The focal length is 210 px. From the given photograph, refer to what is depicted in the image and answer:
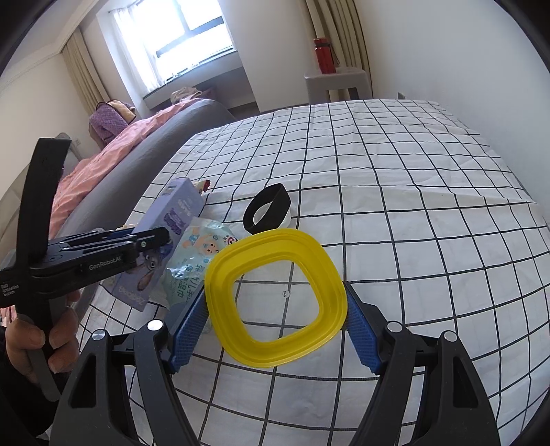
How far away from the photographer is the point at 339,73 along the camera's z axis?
0.690 m

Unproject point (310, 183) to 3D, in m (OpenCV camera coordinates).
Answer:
(0.043, -0.055, 0.245)

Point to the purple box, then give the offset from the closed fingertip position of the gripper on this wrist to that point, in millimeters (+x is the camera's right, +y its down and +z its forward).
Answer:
[171,219], offset (-110, -47, 74)

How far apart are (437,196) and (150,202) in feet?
1.493

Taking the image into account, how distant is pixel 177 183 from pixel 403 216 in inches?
9.73

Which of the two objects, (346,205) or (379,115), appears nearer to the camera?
(346,205)

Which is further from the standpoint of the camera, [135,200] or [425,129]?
[135,200]

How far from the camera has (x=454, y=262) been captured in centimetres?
13.6

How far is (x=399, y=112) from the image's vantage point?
1.152 feet

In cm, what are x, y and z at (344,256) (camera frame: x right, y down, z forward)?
(6.2, 2.4, 17.8)

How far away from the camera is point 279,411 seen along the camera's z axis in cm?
10.7

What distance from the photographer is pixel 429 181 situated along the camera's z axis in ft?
0.670

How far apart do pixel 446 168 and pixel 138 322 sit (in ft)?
1.430

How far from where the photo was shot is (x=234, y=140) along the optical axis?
0.443 m

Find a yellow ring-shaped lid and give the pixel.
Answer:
(275,247)

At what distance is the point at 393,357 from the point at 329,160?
0.268m

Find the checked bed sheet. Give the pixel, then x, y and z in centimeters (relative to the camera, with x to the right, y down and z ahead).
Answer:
[395,205], at (12.7, -2.6, 19.7)

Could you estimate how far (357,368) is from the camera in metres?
0.114

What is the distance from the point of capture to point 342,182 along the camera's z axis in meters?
0.236
